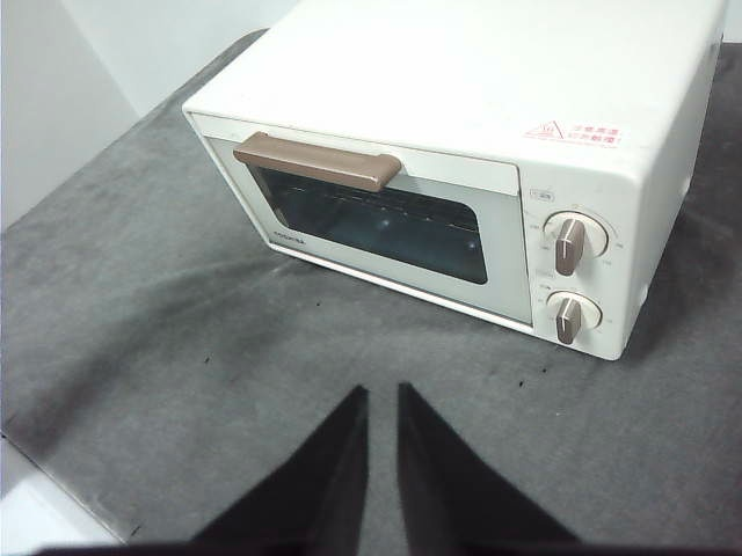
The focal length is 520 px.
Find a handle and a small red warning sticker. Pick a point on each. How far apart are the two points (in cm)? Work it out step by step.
Handle: at (369, 173), depth ~ 33.2 cm
Small red warning sticker: at (581, 133), depth ~ 28.2 cm
Offset in the image plane ~ 11.6 cm
Depth offset = 33.2 - 28.2 = 5.0 cm
Total distance = sqrt(offset in the image plane**2 + depth offset**2) = sqrt(11.6**2 + 5.0**2) = 12.6 cm
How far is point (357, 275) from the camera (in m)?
0.514
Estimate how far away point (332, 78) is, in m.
0.395
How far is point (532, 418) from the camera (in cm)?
39.6
